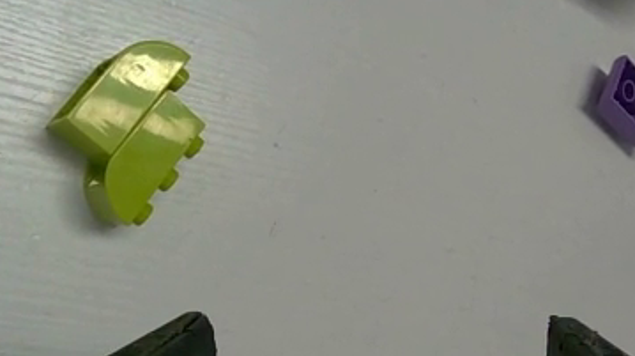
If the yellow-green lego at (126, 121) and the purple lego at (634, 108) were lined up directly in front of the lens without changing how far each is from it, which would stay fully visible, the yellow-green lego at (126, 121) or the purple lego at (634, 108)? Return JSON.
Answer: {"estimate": "the yellow-green lego"}
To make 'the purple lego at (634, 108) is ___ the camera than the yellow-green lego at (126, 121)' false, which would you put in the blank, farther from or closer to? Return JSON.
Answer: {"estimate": "closer to"}
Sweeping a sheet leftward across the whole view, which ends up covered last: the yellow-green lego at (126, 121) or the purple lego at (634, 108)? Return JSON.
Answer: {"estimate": "the yellow-green lego"}
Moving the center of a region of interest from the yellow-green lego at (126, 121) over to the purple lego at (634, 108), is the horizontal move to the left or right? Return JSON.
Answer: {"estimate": "right"}
